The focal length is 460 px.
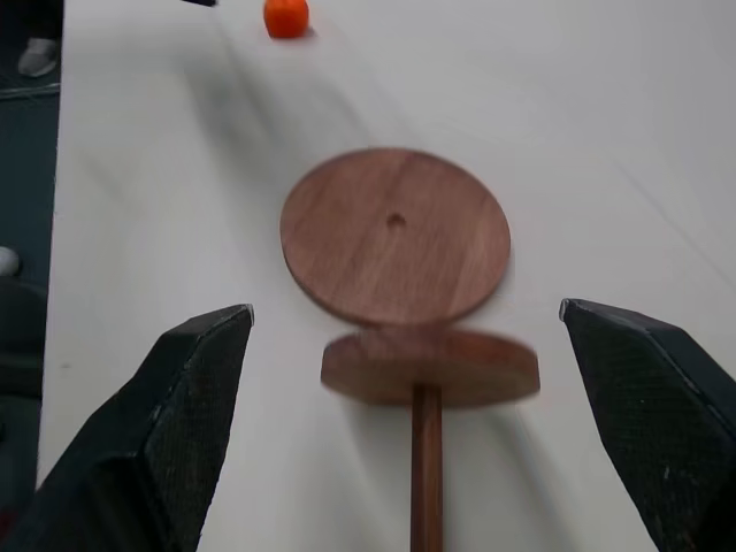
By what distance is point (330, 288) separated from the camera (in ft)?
0.836

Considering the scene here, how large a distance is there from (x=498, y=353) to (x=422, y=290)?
11.5 centimetres

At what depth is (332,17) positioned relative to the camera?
17.31 inches

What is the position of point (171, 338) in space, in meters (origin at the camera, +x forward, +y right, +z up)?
(0.076, -0.032, -0.011)

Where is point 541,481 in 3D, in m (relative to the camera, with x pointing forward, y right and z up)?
(0.210, 0.083, -0.096)

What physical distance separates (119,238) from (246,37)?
0.241 m

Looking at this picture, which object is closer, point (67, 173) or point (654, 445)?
point (654, 445)

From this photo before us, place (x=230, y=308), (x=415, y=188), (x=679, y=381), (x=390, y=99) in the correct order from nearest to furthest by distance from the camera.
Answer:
(x=679, y=381) → (x=230, y=308) → (x=415, y=188) → (x=390, y=99)

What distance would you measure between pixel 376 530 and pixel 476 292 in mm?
133

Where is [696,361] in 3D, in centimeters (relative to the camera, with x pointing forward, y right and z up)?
(6.8, 5.1, -1.3)

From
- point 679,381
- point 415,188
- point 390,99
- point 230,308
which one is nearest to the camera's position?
point 679,381

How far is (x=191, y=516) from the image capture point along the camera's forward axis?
0.224ft

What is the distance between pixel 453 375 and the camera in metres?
0.158

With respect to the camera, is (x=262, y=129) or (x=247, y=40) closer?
(x=262, y=129)

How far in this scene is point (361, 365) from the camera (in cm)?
15.0

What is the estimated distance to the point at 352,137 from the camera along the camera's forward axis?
0.341 meters

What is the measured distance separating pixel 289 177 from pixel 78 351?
0.541 ft

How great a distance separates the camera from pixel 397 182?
30.4 cm

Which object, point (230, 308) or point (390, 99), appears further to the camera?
point (390, 99)

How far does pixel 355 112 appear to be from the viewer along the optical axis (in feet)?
1.177

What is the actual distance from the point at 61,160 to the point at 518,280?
0.318 m

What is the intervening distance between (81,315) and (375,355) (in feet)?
0.626

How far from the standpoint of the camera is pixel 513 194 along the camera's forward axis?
31.5cm
